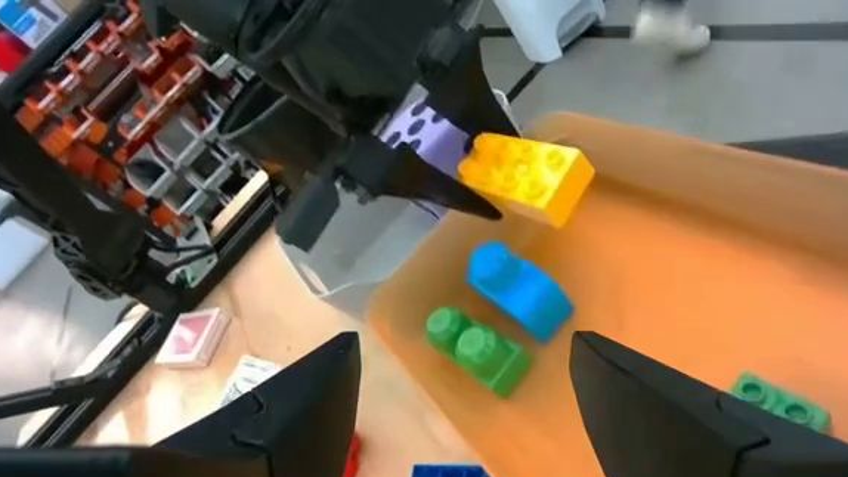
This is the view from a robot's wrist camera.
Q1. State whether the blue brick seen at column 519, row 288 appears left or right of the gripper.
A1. right

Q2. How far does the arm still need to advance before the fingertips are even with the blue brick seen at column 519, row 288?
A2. around 16.2 centimetres

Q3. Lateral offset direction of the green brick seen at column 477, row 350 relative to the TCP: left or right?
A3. right

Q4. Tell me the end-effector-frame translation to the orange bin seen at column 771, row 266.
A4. right: 16.9 centimetres, down: 2.8 centimetres, forward: 12.9 centimetres

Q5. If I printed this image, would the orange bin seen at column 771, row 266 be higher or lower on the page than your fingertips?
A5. higher

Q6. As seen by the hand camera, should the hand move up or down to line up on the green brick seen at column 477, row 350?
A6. down

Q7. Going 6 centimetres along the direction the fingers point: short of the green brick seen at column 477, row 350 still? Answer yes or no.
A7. yes

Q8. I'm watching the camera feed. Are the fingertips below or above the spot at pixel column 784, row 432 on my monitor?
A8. above

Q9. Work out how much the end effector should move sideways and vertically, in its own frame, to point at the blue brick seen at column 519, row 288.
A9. right: 4.8 centimetres, down: 5.4 centimetres

